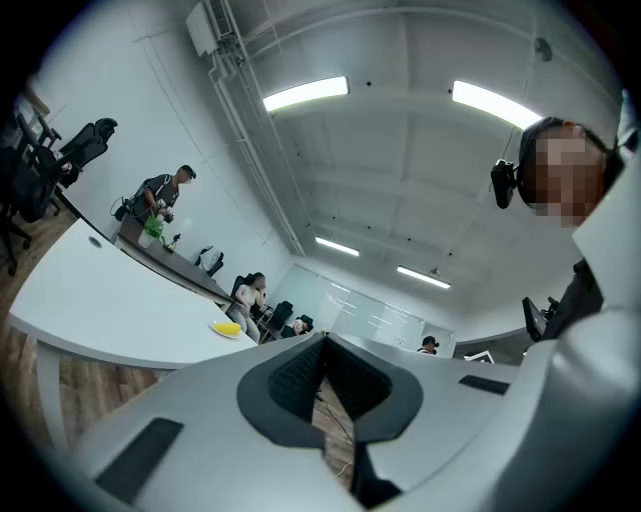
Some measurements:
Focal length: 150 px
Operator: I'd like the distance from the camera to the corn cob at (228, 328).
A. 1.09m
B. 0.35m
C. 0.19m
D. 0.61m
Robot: D. 0.61m
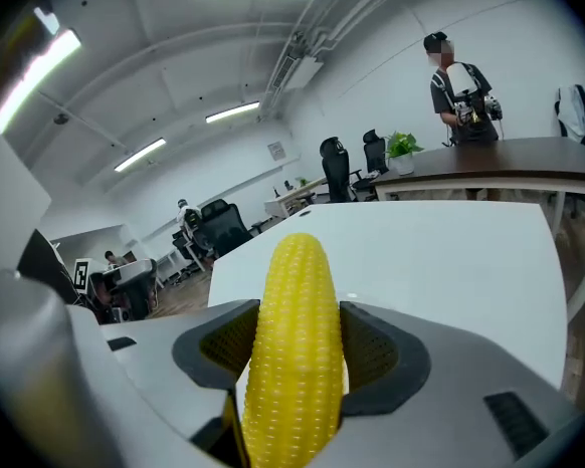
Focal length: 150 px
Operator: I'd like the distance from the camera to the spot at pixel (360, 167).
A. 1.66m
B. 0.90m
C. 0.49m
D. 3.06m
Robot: D. 3.06m
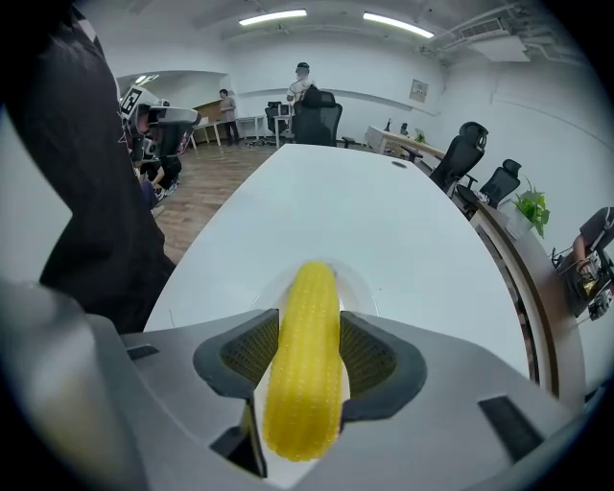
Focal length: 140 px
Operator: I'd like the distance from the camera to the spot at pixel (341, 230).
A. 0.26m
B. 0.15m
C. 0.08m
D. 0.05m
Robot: A. 0.26m
